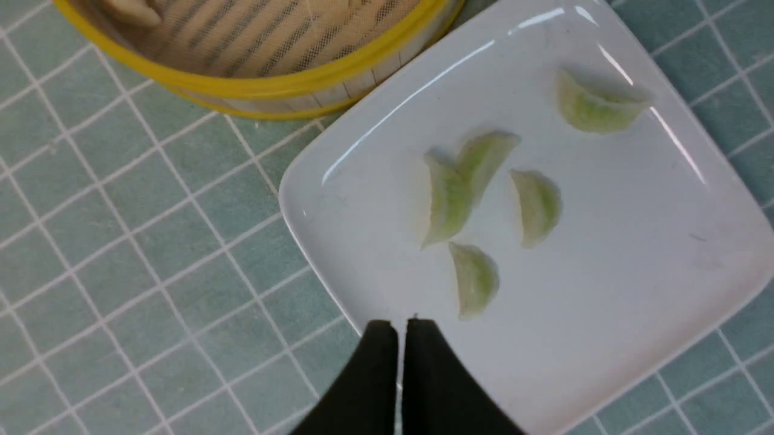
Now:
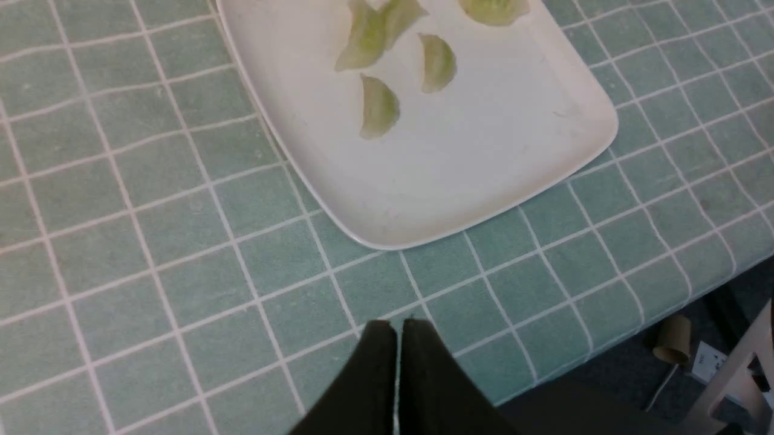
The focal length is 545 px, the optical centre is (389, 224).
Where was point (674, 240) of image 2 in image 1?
out of view
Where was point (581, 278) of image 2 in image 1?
[732, 434]
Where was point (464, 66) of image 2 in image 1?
[571, 200]
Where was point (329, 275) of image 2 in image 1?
out of view
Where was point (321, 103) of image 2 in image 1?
[412, 292]
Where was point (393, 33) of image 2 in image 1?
[480, 181]
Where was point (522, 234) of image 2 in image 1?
[659, 395]
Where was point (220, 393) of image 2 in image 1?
out of view
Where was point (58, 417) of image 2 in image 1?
out of view
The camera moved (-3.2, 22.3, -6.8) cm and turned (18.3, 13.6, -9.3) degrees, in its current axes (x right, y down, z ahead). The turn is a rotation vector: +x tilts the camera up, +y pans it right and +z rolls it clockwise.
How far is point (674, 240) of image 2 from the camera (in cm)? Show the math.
In image 1: out of view, so can't triangulate
Depth ≈ 40.8 cm
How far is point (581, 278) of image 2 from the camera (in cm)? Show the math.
In image 1: (732, 434)
Lens distortion: small
Corrected for the turn = (732, 434) rotated by (-18.3, -13.6, 9.3) degrees = (567, 681)
Parallax in y = 681 − 278 = 403 px
Pixels from centre = 681 − 224 = 457 px
Depth = (focal length × move down − pixels from centre × move ahead) / parallax = (545 × 22.3 − 457 × (-6.8)) / 403 = (12153.5 − (-3107.6)) / 403 = 15261.1 / 403 = 37.9 cm
